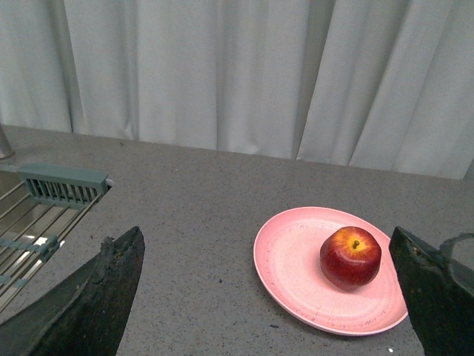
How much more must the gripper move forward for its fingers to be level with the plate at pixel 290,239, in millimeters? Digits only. 297
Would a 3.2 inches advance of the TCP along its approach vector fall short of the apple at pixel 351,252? yep
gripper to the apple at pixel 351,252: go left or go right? right
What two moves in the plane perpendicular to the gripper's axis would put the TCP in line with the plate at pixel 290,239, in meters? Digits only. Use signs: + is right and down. 0.08, 0.26
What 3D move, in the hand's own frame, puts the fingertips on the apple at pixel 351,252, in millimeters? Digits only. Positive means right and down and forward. 138, 201, 205
